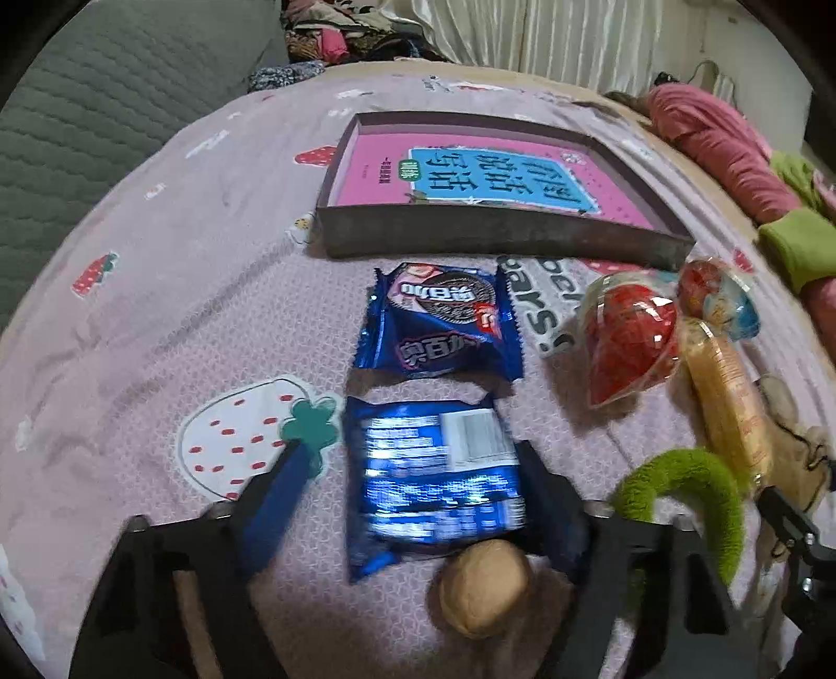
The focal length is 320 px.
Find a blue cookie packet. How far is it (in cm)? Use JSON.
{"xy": [433, 322], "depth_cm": 13.1}
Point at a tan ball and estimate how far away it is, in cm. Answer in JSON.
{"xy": [483, 585], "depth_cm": 7.6}
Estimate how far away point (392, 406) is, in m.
0.114
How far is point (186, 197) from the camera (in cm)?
23.8
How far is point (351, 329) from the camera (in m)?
0.158
